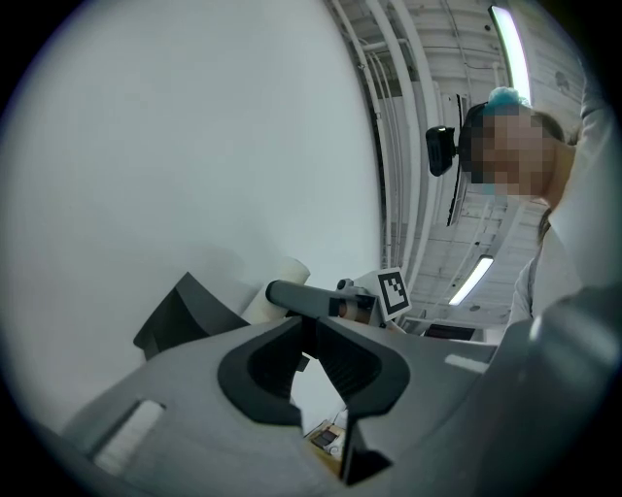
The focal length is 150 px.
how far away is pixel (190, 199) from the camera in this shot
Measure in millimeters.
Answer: About 133 mm from the camera.
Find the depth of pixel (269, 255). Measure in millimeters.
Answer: Depth: 244 mm.
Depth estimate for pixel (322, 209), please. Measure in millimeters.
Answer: Somewhere near 386 mm.
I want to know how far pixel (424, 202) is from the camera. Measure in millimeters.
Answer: The camera is 1260 mm from pixel (424, 202).
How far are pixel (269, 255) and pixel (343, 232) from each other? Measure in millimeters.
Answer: Estimated: 365 mm.
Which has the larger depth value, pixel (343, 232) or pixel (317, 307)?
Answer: Pixel (343, 232) is deeper.
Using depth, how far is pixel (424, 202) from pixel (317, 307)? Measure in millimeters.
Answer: Around 1675 mm.
